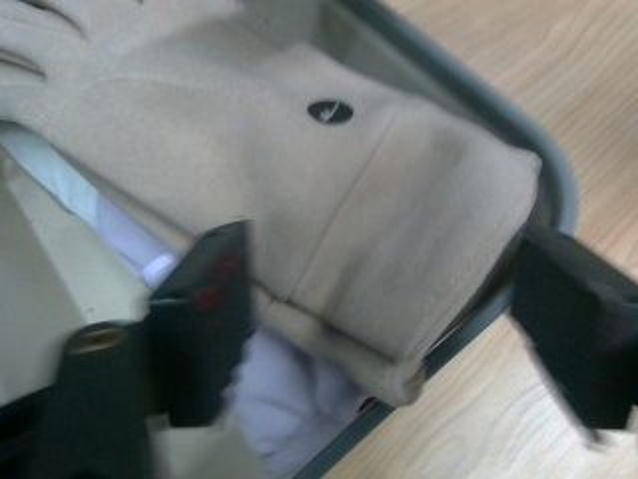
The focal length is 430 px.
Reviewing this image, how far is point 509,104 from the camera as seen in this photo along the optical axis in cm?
14.6

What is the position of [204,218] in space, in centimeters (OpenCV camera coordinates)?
(-3.0, -0.6, 11.8)

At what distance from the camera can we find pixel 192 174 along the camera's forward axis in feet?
0.388

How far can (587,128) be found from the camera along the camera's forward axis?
0.238m

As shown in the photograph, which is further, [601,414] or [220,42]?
[220,42]

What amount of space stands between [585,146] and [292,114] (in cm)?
19.4

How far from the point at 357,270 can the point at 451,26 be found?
0.243 meters

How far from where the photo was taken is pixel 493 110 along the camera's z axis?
5.93 inches

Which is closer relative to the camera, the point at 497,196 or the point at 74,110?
the point at 497,196

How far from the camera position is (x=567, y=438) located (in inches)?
7.07

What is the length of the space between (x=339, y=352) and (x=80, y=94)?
0.329ft

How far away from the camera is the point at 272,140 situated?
0.118 m

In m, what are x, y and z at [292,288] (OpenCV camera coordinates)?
(-0.006, 0.012, 0.105)

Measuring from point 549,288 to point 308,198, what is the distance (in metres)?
0.059

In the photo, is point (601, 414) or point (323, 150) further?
point (323, 150)

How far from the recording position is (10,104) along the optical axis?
12.8cm

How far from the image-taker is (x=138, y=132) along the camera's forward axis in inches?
4.74

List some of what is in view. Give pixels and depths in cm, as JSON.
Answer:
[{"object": "beige cuff", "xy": [339, 188], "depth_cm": 10.9}]
